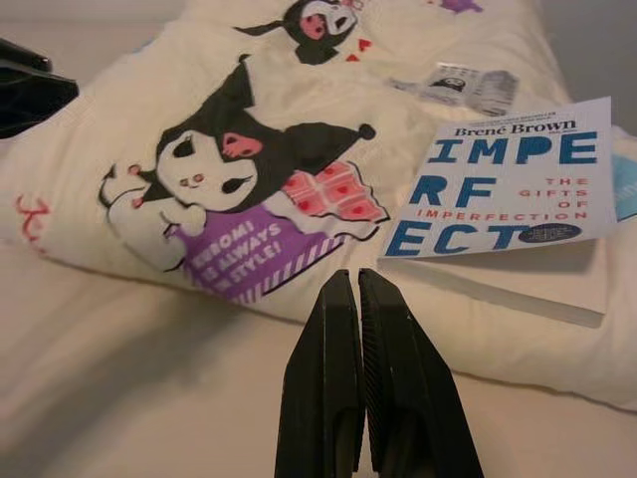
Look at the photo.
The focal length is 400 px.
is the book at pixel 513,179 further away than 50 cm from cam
no
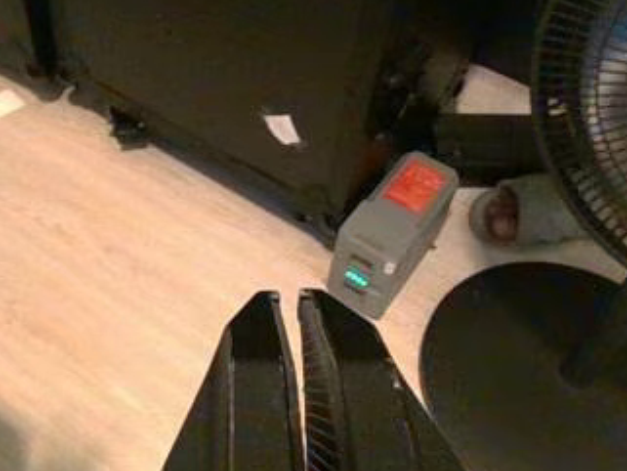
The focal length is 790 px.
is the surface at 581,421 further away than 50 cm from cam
yes
